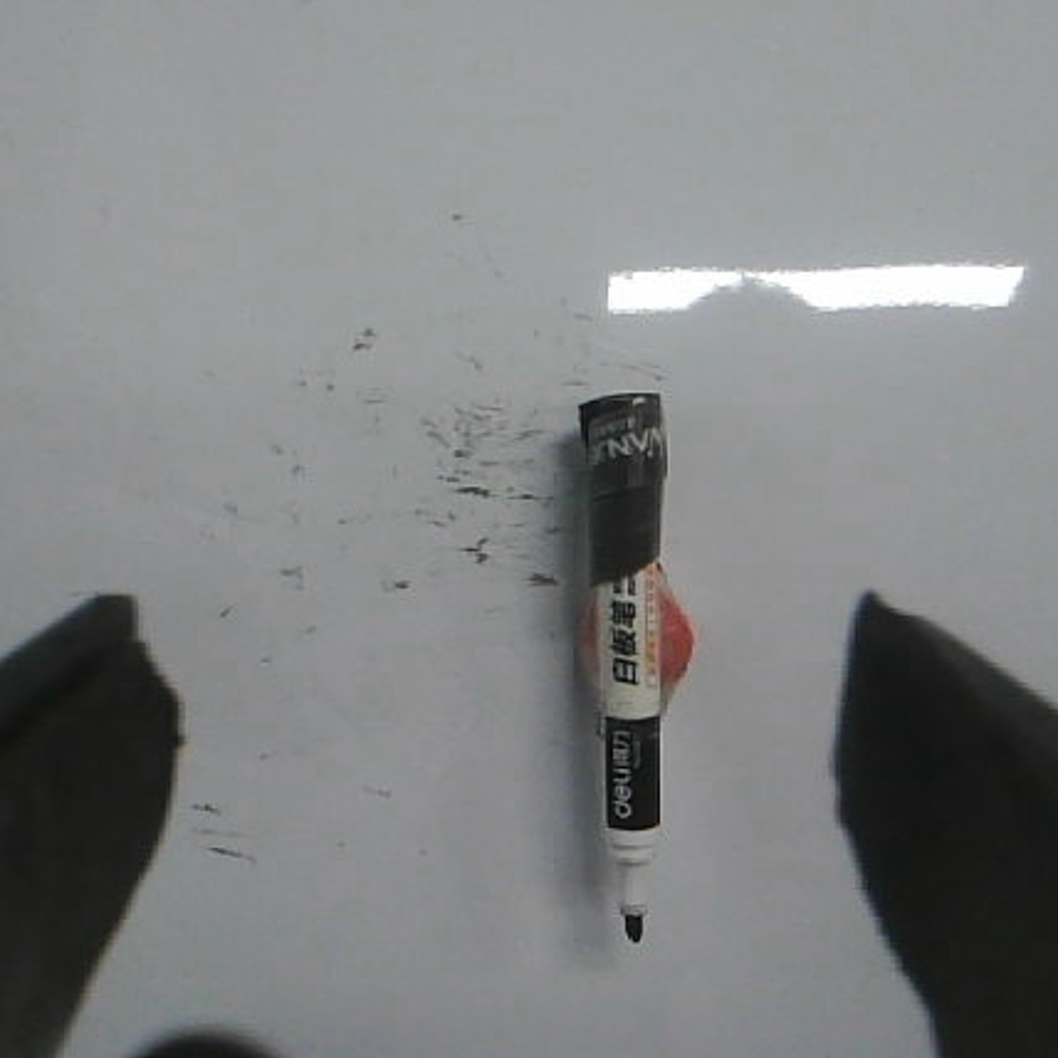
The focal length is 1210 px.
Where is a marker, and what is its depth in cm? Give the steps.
Pixel: (621, 426)
Endpoints: (623, 394), (636, 940)
Size in pixels = √((636 - 623)² + (940 - 394)²) = 546 px
True size ≈ 14.2 cm
Depth = focal length · true size / size in pixels = 1210 · 14.2 / 546 = 31.5 cm
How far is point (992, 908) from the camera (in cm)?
8.9
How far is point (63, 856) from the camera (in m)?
0.09
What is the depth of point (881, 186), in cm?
32.5
